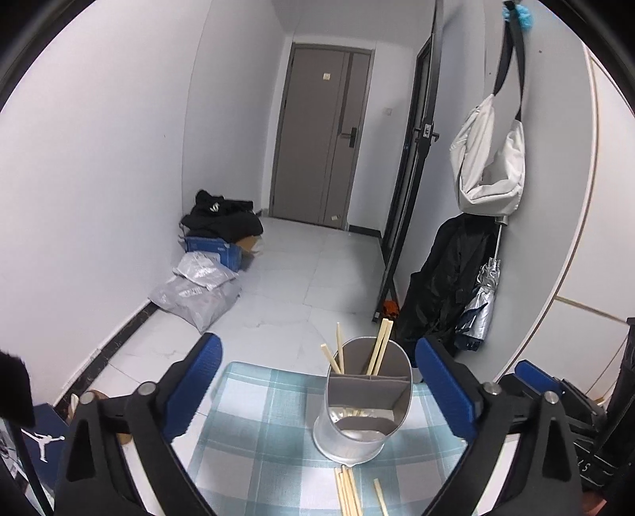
farther from lens, the door near column 318, row 139 or the folded umbrella near column 480, row 302	door
more distant: the metal utensil holder near column 357, row 433 or pixel column 287, row 231	pixel column 287, row 231
far object the white bag near column 474, row 153 vs the blue-and-white checked tablecloth near column 258, row 437	white bag
sensor-to-pixel column 510, row 278 distance (mm)	440
the black coat near column 449, row 278 z distance from camera (mm)	514
